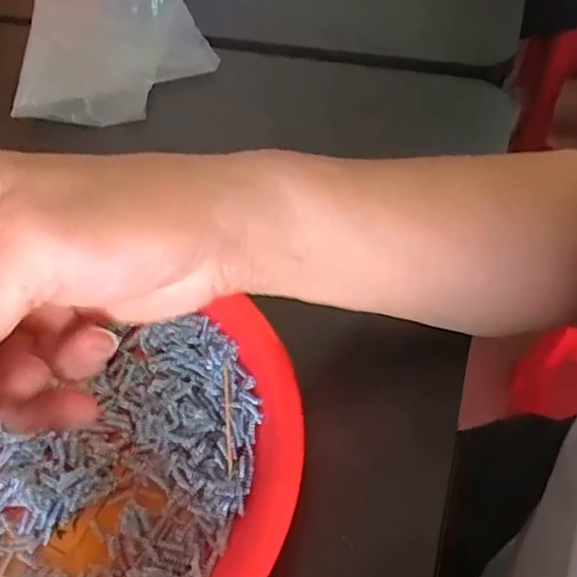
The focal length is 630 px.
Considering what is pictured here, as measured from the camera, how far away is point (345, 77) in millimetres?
501

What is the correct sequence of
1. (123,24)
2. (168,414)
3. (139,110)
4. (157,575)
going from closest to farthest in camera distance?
1. (157,575)
2. (168,414)
3. (139,110)
4. (123,24)

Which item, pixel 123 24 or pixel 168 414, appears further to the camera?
pixel 123 24

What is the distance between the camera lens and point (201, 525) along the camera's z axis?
0.28 m

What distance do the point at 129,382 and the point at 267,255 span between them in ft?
0.41

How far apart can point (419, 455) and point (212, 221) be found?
0.23m

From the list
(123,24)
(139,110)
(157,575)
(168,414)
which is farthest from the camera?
(123,24)

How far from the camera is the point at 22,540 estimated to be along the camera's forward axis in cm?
27.8

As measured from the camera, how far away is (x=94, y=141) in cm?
48.3

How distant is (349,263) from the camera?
0.841 ft

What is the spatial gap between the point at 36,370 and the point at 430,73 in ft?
1.24

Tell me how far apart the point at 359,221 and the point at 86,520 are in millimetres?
178

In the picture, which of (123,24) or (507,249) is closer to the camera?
(507,249)

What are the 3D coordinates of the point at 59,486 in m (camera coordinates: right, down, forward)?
(-0.102, 0.089, 0.288)

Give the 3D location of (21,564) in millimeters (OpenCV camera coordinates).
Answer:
(-112, 116, 272)

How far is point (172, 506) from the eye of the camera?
11.10 inches

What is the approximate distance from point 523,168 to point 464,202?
53mm

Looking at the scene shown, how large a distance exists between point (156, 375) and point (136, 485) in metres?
0.06

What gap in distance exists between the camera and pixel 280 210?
22.9 cm

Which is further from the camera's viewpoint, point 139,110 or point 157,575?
point 139,110

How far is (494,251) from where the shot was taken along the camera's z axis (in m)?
0.27

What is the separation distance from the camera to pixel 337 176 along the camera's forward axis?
0.827 feet

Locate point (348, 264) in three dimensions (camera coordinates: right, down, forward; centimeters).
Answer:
(2.5, -1.0, 25.7)
